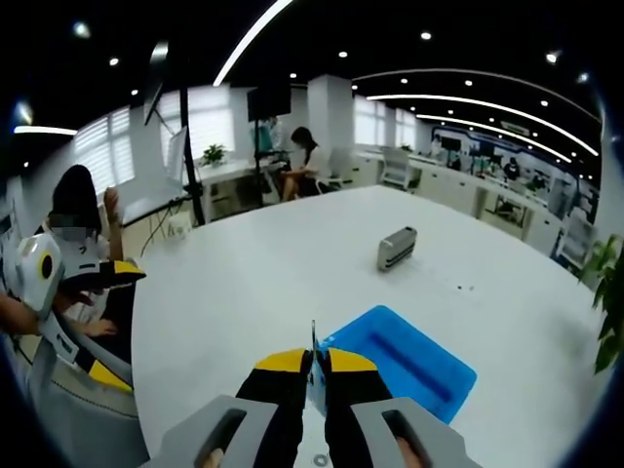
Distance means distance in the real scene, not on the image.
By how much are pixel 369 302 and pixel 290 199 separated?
79.49 inches

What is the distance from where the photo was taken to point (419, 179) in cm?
246.2

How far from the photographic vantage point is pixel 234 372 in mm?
221

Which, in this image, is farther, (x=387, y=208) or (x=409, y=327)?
(x=387, y=208)

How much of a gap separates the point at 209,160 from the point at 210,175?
3.418 ft

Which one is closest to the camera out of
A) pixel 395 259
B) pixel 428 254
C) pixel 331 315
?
pixel 331 315

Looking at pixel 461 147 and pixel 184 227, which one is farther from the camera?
pixel 461 147

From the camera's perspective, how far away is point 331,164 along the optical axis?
2.31m

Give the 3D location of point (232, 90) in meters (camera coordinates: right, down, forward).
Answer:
(-1.679, -3.265, 3.070)

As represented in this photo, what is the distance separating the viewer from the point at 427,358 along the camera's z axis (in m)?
0.20

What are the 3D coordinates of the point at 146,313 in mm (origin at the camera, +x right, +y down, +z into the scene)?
(-327, 126, 291)

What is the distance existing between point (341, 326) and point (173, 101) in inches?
179.18

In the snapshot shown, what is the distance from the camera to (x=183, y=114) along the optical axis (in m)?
0.57

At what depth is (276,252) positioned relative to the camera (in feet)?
1.59

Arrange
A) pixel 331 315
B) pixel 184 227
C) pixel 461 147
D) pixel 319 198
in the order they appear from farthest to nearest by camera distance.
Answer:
pixel 461 147 > pixel 319 198 > pixel 184 227 > pixel 331 315

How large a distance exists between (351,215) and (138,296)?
0.66m

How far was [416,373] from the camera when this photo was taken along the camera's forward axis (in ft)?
0.68

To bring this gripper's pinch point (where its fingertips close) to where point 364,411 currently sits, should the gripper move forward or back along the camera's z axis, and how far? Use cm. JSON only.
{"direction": "back", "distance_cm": 7.8}

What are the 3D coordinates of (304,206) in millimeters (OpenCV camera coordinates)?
(-36, -161, 771)

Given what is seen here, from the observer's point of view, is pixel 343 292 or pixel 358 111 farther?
pixel 358 111

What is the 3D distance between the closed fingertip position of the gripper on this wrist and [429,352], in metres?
0.17

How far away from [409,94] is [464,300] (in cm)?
534.1

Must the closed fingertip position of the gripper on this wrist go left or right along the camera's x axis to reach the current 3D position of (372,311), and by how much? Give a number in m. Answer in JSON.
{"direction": "right", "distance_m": 0.072}

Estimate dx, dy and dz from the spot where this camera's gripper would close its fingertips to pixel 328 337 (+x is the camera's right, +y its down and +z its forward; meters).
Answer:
(0.012, 0.041, 0.097)

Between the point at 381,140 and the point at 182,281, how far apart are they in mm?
6186

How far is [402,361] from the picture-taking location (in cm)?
22.8

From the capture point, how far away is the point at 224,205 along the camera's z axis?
3121 millimetres
